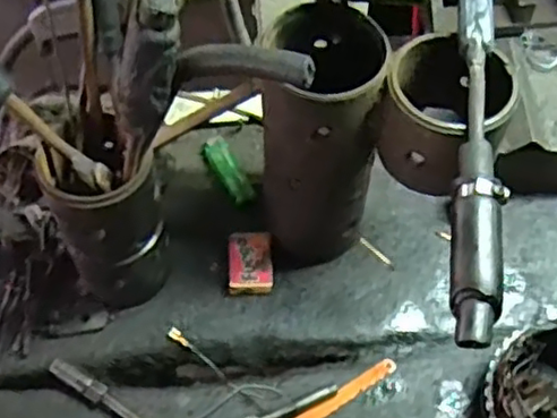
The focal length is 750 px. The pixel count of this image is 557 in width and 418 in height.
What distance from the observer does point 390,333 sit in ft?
2.151

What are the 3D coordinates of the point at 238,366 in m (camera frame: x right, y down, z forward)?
(-0.035, 0.139, 0.667)

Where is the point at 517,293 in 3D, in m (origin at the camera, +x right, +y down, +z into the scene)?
(0.216, 0.077, 0.663)

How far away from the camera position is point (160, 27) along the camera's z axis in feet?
1.376

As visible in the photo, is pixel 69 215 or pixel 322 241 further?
pixel 322 241

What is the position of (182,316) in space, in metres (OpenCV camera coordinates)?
(-0.083, 0.093, 0.656)

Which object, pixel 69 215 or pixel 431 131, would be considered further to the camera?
pixel 69 215

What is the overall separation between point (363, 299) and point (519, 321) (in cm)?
13.8

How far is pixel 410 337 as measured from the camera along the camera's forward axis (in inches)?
25.51

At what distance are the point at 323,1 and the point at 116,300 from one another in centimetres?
30.5

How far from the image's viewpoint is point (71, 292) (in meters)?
0.658

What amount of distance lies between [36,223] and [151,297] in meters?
0.127

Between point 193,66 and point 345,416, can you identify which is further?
point 345,416

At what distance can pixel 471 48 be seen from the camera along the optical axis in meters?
0.486

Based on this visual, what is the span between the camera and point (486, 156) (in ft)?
1.476

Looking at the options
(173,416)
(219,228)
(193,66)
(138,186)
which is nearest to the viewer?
(193,66)

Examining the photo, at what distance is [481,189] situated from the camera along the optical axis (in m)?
0.433

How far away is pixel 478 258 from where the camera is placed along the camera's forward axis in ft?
1.368

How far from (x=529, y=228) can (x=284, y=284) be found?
23.9 centimetres

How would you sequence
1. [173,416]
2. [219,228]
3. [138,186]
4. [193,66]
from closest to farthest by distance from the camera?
[193,66] < [138,186] < [173,416] < [219,228]

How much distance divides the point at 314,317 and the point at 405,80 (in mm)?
232

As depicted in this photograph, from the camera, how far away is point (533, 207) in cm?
71.3

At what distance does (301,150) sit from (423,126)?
0.323ft
